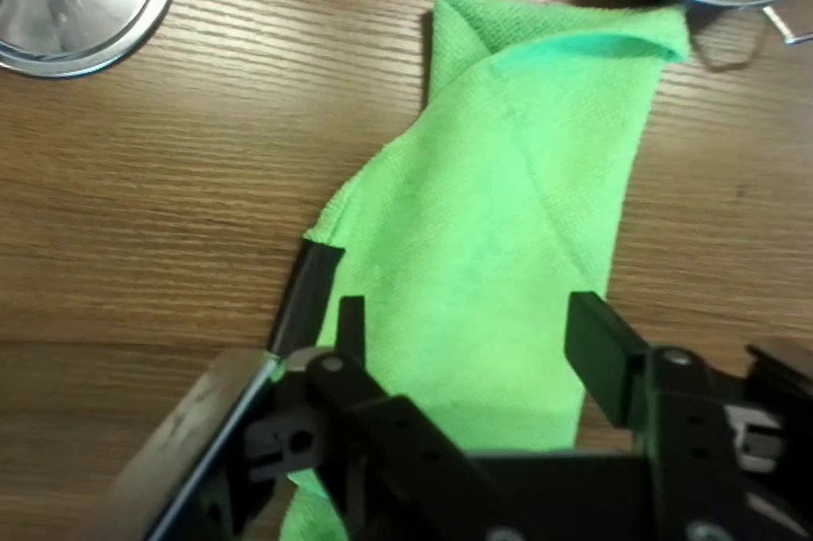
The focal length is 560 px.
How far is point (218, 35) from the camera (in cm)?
23.4
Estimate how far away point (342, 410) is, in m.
0.104
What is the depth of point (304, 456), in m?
0.117
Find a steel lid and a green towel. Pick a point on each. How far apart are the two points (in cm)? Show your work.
Steel lid: at (51, 32), depth ~ 22.5 cm
Green towel: at (472, 219), depth ~ 23.2 cm
Offset across the image ~ 18.4 cm
Depth offset = 23.2 - 22.5 = 0.7 cm
Total distance = sqrt(offset across the image**2 + depth offset**2) = sqrt(18.4**2 + 0.7**2) = 18.4 cm
